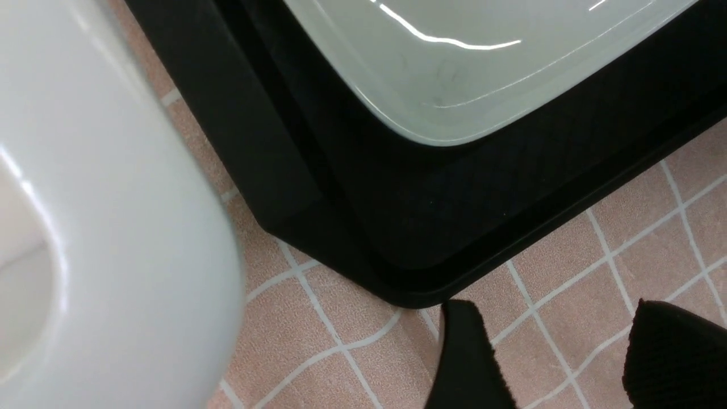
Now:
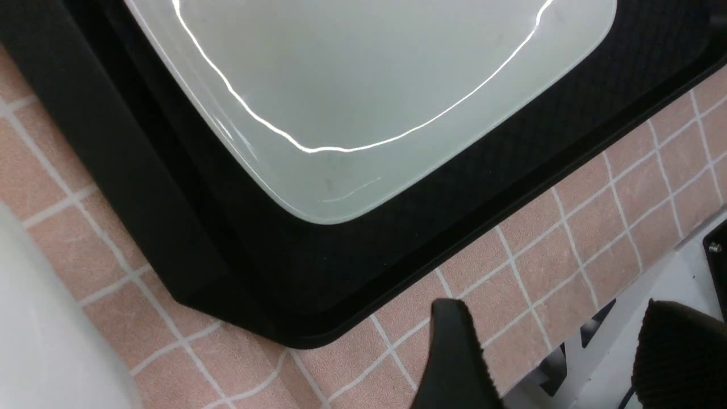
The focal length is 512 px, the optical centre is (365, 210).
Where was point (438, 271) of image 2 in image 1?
[591, 217]
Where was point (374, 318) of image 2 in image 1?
[512, 268]
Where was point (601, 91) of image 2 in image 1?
out of view
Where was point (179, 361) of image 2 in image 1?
[291, 295]
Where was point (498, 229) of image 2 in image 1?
[665, 170]
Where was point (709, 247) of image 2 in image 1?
out of view
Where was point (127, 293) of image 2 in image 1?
[237, 208]
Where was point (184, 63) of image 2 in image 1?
out of view
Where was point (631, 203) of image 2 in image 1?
out of view
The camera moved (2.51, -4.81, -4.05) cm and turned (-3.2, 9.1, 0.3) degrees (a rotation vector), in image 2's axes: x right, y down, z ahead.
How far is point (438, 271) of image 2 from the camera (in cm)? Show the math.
Match in image 1: (591, 217)
Lens distortion: small
With the camera's turn undone = (591, 217) rotated by (3.2, -9.1, -0.3) degrees = (500, 188)
Parallax in y = 188 - 271 = -83 px
Pixels from centre = 188 - 210 = -22 px
Depth = (focal length * move down - pixels from centre * move ahead) / parallax = (512 * (-4.81) - (-22) * (-4.05)) / (-83) = (-2462.72 - 89.1) / (-83) = -2551.82 / (-83) = 30.7 cm
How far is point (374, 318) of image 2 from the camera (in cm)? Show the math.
Match in image 1: (512, 268)
Lens distortion: small
With the camera's turn undone = (512, 268) rotated by (3.2, -9.1, -0.3) degrees = (427, 237)
Parallax in y = 237 - 318 = -81 px
Pixels from centre = 237 - 210 = 27 px
Depth = (focal length * move down - pixels from centre * move ahead) / parallax = (512 * (-4.81) - 27 * (-4.05)) / (-81) = (-2462.72 - (-109.35)) / (-81) = -2353.37 / (-81) = 29.1 cm
